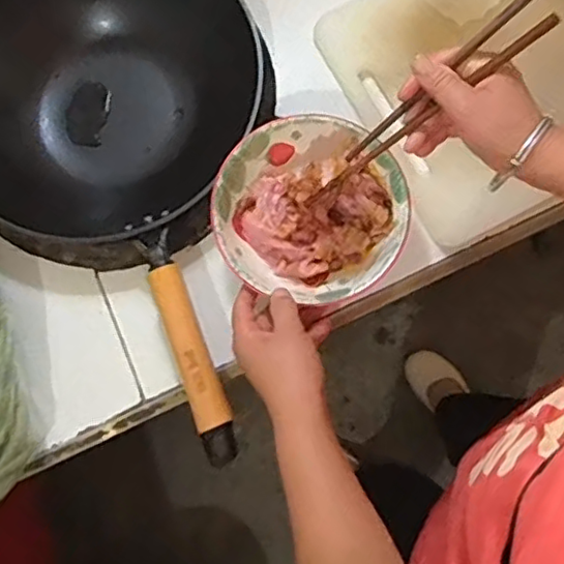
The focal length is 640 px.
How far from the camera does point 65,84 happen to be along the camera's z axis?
2.274 feet

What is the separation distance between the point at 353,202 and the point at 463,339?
0.861 meters

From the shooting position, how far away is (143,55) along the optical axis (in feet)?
2.287

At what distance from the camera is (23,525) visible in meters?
1.155

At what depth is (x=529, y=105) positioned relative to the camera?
1.418 ft

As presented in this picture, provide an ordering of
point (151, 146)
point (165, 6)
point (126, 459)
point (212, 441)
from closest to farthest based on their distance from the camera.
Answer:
1. point (212, 441)
2. point (165, 6)
3. point (151, 146)
4. point (126, 459)

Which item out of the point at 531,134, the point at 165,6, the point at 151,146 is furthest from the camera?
the point at 151,146

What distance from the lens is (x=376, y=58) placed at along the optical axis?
646mm

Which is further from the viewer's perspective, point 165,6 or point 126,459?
point 126,459

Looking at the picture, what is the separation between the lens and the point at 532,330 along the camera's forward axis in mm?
1368

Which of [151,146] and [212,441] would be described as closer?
[212,441]

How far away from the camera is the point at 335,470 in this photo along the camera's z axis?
46.9 centimetres

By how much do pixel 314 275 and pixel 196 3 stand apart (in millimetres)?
297

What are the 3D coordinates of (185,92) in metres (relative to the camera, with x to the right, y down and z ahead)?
(-0.106, -0.210, 0.685)

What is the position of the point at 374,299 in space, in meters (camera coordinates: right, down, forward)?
(0.089, 0.014, 0.632)

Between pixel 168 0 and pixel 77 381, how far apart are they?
0.383 metres

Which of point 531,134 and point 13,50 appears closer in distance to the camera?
point 531,134

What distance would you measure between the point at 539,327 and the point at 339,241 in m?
0.922

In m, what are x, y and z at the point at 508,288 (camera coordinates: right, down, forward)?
(0.480, 0.007, 1.375)

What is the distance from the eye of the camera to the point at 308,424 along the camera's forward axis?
1.601 ft

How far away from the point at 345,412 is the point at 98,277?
0.815 meters

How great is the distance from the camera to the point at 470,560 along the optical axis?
1.556ft

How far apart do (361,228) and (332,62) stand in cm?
19.2
